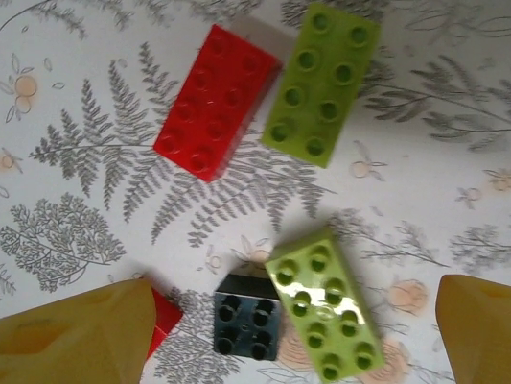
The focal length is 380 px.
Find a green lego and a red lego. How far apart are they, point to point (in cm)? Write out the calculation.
Green lego: pixel (328, 66), depth ~ 15.4 cm
Red lego: pixel (232, 74), depth ~ 16.1 cm
Gap in the image plane ~ 4.1 cm
Depth gap = 16.1 - 15.4 = 0.7 cm
Straight-line distance = sqrt(gap in the image plane**2 + depth gap**2) = sqrt(4.1**2 + 0.7**2) = 4.2 cm
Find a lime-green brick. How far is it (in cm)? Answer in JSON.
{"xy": [309, 271], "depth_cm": 16.5}
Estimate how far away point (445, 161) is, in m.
0.171
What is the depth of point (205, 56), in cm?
16.3
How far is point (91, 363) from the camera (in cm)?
6.6
